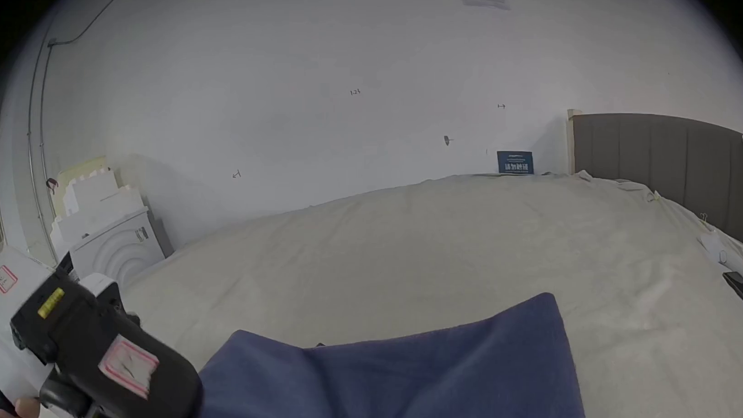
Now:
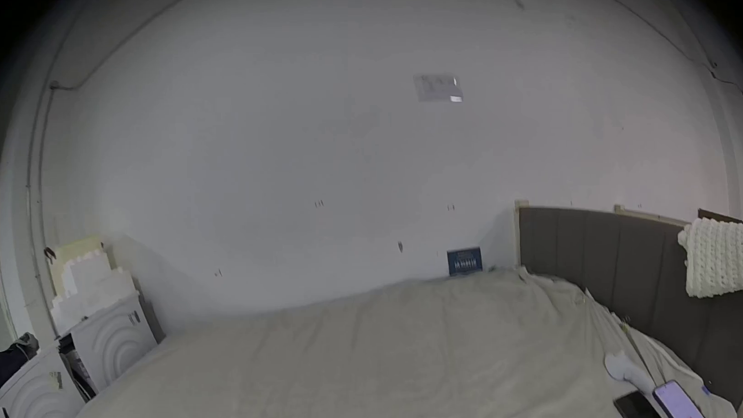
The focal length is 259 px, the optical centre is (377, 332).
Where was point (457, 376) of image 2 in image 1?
[559, 222]
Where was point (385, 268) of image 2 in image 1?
[429, 163]
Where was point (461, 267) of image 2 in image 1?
[511, 168]
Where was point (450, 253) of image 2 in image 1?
[500, 153]
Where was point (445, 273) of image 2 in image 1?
[496, 171]
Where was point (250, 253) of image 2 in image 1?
[274, 149]
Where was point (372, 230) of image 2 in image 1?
[414, 122]
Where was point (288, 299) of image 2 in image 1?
[316, 197]
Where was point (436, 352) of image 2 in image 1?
[520, 206]
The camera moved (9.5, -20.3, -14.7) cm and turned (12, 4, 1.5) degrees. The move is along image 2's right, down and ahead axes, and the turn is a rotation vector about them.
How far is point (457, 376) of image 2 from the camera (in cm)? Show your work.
In image 1: (559, 222)
Lens distortion: too large to triangulate
Depth by eye: about 52.3 cm
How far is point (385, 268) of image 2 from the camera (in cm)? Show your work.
In image 1: (429, 163)
Lens distortion: too large to triangulate
Depth by eye: about 123.8 cm
